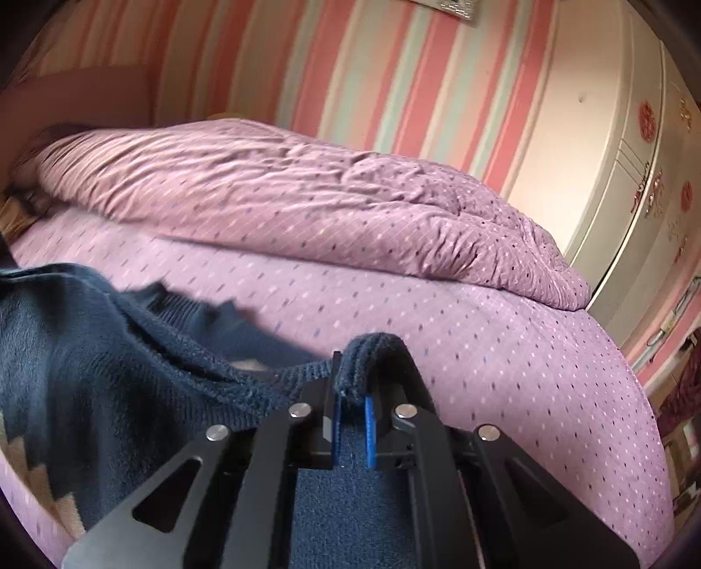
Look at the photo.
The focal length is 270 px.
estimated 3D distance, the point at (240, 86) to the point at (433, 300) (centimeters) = 139.3
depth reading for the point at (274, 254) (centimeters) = 46.9
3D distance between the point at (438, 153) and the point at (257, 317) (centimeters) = 127.6
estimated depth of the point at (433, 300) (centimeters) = 47.8
